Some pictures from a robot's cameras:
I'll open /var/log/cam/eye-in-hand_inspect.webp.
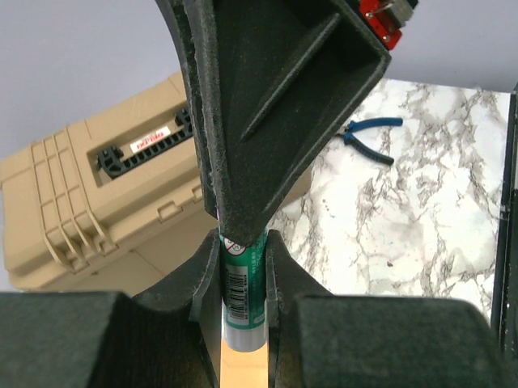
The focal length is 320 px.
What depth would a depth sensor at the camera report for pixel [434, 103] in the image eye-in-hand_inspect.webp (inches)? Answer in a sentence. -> From the look of it, pixel [434, 103] in the image eye-in-hand_inspect.webp is 26.4 inches from the camera.
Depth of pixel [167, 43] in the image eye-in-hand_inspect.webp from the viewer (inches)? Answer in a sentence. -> Seen from the camera, pixel [167, 43] in the image eye-in-hand_inspect.webp lies at a depth of 30.2 inches.
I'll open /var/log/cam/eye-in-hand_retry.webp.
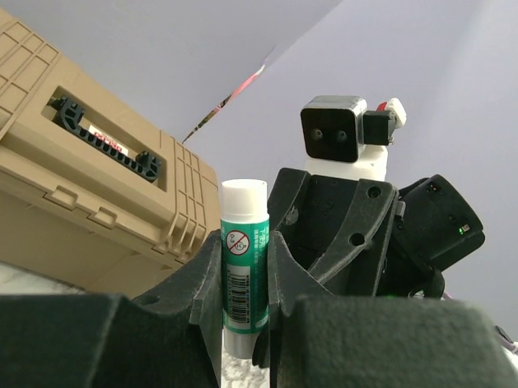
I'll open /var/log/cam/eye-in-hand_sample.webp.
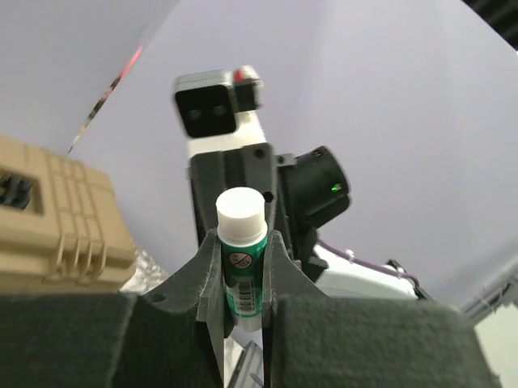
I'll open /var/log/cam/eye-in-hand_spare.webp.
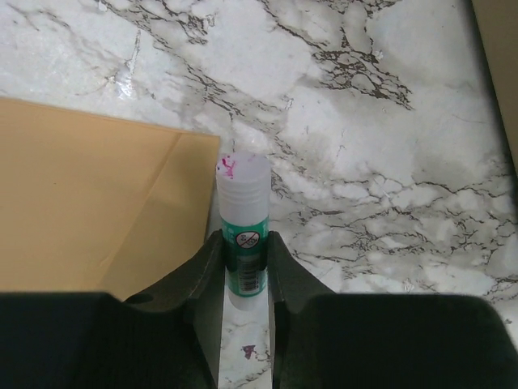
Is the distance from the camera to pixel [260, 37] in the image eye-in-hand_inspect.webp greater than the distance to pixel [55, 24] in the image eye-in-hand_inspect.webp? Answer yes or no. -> no
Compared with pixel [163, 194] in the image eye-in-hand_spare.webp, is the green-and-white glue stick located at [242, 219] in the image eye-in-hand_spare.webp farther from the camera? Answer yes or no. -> no
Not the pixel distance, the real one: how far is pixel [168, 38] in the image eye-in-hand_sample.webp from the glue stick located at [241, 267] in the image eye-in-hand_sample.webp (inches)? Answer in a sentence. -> A straight line from pixel [168, 38] in the image eye-in-hand_sample.webp to the glue stick located at [241, 267] in the image eye-in-hand_sample.webp would be 33.3 inches long.
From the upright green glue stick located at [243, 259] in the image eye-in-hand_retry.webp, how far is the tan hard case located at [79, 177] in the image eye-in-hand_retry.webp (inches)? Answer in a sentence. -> The straight-line distance between the upright green glue stick located at [243, 259] in the image eye-in-hand_retry.webp and the tan hard case located at [79, 177] in the image eye-in-hand_retry.webp is 12.0 inches.
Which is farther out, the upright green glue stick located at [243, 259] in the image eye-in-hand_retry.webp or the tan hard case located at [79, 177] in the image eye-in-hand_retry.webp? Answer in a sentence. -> Given the upright green glue stick located at [243, 259] in the image eye-in-hand_retry.webp and the tan hard case located at [79, 177] in the image eye-in-hand_retry.webp, the farther one from the lens is the tan hard case.
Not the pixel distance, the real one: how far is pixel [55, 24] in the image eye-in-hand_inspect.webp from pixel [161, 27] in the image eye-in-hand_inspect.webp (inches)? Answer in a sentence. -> Measured point to point, pixel [55, 24] in the image eye-in-hand_inspect.webp and pixel [161, 27] in the image eye-in-hand_inspect.webp are 10.0 inches apart.
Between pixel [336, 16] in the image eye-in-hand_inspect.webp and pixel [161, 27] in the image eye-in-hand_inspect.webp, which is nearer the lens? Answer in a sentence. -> Measured from the camera, the closer of pixel [161, 27] in the image eye-in-hand_inspect.webp and pixel [336, 16] in the image eye-in-hand_inspect.webp is pixel [336, 16] in the image eye-in-hand_inspect.webp.
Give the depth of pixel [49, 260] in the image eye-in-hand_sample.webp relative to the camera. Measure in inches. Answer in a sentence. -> Relative to the camera, pixel [49, 260] in the image eye-in-hand_sample.webp sits at a depth of 14.7 inches.
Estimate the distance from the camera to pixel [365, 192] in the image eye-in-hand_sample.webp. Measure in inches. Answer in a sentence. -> Measured from the camera, pixel [365, 192] in the image eye-in-hand_sample.webp is 29.7 inches away.
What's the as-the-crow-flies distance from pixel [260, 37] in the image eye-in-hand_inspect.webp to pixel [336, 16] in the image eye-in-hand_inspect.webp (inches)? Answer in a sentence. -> distance from pixel [260, 37] in the image eye-in-hand_inspect.webp to pixel [336, 16] in the image eye-in-hand_inspect.webp is roughly 1.0 inches
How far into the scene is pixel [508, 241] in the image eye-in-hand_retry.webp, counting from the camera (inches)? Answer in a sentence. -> The image puts pixel [508, 241] in the image eye-in-hand_retry.webp at a depth of 25.6 inches.
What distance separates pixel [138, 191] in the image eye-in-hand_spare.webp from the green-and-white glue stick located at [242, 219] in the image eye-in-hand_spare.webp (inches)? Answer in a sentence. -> The real-world distance between pixel [138, 191] in the image eye-in-hand_spare.webp and the green-and-white glue stick located at [242, 219] in the image eye-in-hand_spare.webp is approximately 2.3 inches.
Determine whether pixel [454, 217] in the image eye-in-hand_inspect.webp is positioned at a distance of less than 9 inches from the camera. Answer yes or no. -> no
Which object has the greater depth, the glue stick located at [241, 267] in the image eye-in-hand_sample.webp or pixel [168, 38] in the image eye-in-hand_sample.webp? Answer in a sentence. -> Depth comparison of the glue stick located at [241, 267] in the image eye-in-hand_sample.webp and pixel [168, 38] in the image eye-in-hand_sample.webp: the farther is pixel [168, 38] in the image eye-in-hand_sample.webp.
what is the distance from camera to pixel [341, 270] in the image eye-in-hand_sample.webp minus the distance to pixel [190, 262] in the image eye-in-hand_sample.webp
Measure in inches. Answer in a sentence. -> With pixel [190, 262] in the image eye-in-hand_sample.webp set to zero depth, pixel [341, 270] in the image eye-in-hand_sample.webp sits at 10.1 inches.
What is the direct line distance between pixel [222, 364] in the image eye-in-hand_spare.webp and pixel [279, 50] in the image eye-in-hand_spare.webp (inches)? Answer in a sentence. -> Pixel [222, 364] in the image eye-in-hand_spare.webp and pixel [279, 50] in the image eye-in-hand_spare.webp are 6.7 inches apart.
